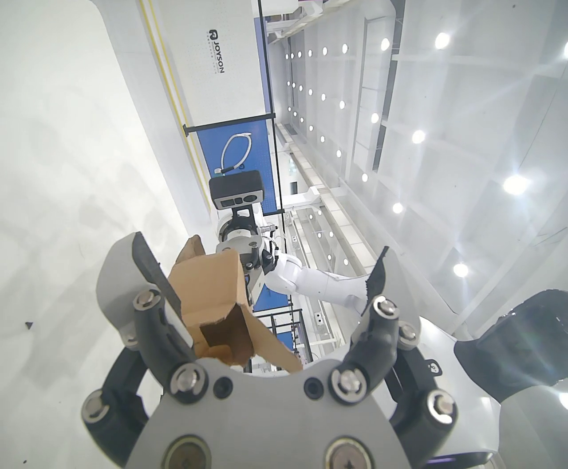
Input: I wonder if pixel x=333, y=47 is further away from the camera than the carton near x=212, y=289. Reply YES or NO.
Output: YES
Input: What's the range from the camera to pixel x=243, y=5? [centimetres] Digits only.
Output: 202.1
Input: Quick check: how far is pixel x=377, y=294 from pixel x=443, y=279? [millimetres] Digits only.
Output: 5391
